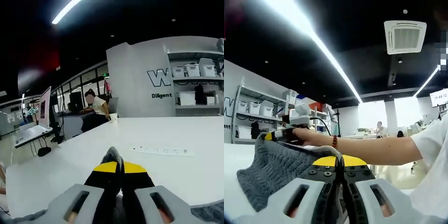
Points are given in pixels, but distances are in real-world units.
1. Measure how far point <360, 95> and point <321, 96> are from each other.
About 2.07 meters apart.
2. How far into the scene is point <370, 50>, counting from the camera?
2.15 meters.
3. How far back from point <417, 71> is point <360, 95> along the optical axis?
Roughly 2.56 meters.
